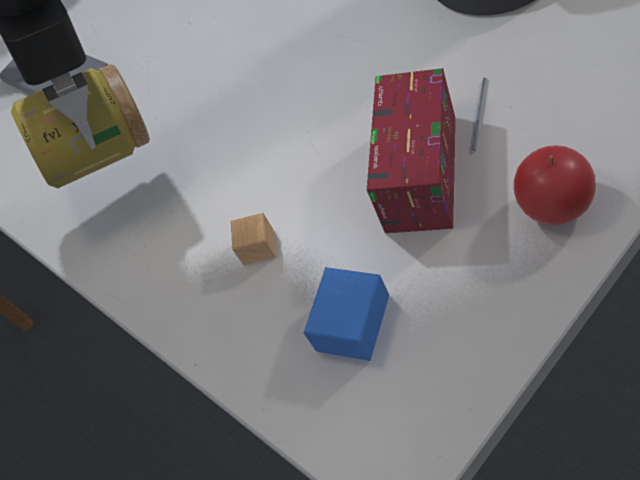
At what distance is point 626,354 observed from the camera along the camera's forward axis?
1521 mm

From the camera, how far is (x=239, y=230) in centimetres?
82.4

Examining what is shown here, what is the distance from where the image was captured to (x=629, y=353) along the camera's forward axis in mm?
1521

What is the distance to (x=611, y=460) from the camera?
56.70 inches

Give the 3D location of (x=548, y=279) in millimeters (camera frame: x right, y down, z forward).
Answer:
(188, 33, 748)

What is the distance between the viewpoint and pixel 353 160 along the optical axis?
86.9 cm

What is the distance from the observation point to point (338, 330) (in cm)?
73.3

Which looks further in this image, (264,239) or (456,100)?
(456,100)

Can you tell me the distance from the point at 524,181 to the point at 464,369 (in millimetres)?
160

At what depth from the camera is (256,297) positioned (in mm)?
820

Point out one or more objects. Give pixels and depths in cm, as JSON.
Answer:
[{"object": "block", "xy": [347, 313], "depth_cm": 73.9}]

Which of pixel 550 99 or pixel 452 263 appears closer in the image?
pixel 452 263

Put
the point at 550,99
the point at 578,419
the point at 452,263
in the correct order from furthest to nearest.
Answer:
the point at 578,419 > the point at 550,99 > the point at 452,263

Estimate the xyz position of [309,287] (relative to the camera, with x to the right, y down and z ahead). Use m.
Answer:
(-0.009, 0.042, 0.809)

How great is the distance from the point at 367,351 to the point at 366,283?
5.6cm

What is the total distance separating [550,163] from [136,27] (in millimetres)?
552

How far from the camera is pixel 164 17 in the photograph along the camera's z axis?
3.463ft

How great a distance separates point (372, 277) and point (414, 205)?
0.243 feet
